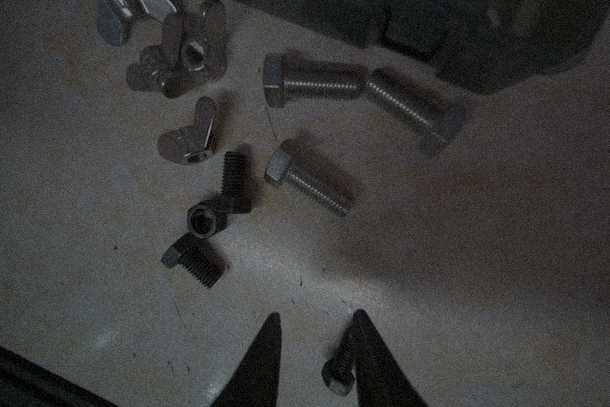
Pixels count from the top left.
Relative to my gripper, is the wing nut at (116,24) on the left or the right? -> left
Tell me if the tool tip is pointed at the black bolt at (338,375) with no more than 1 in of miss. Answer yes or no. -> no
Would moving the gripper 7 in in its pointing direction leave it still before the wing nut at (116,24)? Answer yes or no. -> no
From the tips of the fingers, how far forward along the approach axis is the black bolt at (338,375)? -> 0.6 in
